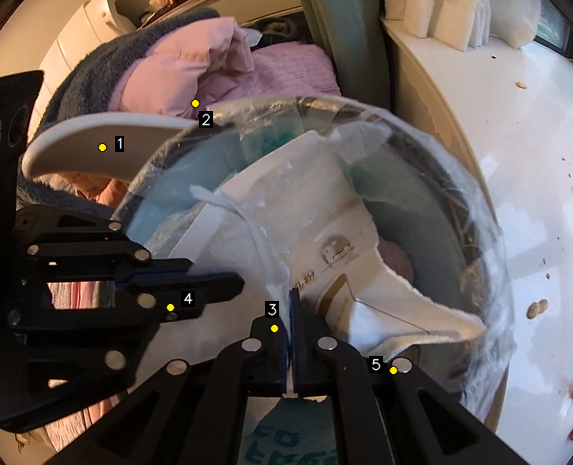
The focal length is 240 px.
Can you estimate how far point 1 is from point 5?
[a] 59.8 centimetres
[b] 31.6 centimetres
b
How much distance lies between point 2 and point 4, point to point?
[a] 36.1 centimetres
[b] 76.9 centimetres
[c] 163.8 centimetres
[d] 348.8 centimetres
a
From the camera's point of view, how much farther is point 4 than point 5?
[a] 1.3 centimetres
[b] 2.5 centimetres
b
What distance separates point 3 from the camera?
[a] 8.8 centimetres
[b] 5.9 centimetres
a
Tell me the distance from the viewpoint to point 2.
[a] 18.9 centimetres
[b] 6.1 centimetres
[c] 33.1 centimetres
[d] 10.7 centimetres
c
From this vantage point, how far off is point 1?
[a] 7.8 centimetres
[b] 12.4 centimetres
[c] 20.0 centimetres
c
